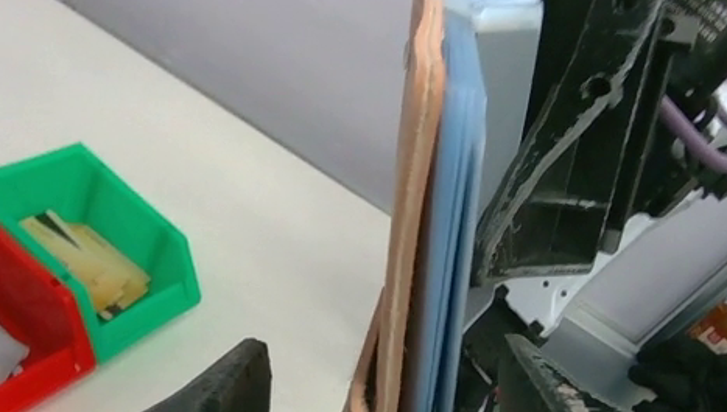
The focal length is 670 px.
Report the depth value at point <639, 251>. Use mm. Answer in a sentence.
Looking through the camera, point <639, 251> is about 890 mm away.

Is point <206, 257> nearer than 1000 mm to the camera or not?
yes

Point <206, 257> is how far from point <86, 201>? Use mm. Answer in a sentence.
The direct distance between point <86, 201> and point <206, 257> works out to 130 mm.

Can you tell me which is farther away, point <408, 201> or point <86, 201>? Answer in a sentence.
Between point <408, 201> and point <86, 201>, the one lying at greater depth is point <86, 201>.

